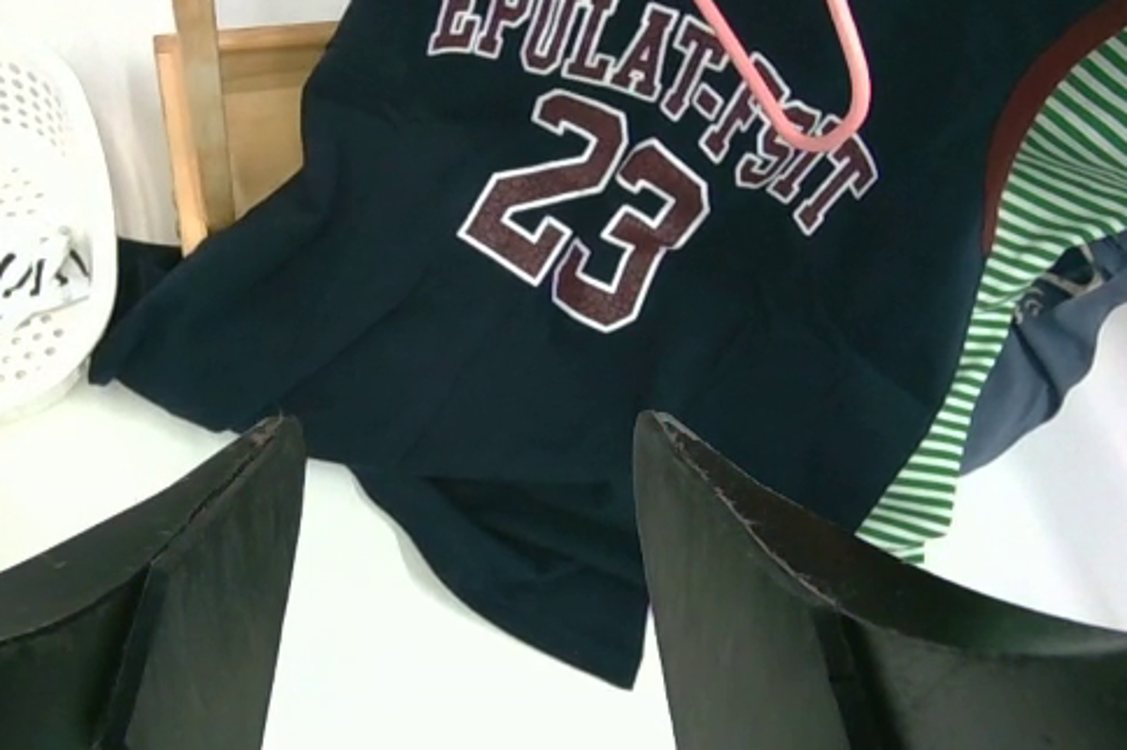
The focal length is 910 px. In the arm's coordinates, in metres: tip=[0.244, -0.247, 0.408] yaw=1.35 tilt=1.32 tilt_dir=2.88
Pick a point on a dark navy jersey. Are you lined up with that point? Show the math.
Dark navy jersey: pixel (546, 231)
Spot straight below the gripper: (338, 660)
Gap right in the image ≈ 0.098 m
Gap up in the image ≈ 0.228 m
Image right, in the arm's axes = (cos(yaw), sin(yaw)) = (cos(1.35), sin(1.35)) = (0.219, 0.976)
Image up, in the arm's axes = (-sin(yaw), cos(yaw)) = (-0.976, 0.219)
Move = gap right × image right + gap up × image up = 0.098 × (0.219, 0.976) + 0.228 × (-0.976, 0.219) = (-0.201, 0.146) m
Target = tip + move = (0.244, -0.247) + (-0.201, 0.146) = (0.043, -0.101) m
Distance to move = √((-0.201)² + 0.146²) = 0.248 m
Lined up (within 0.02 m)? 0.248 ≥ 0.02, so no
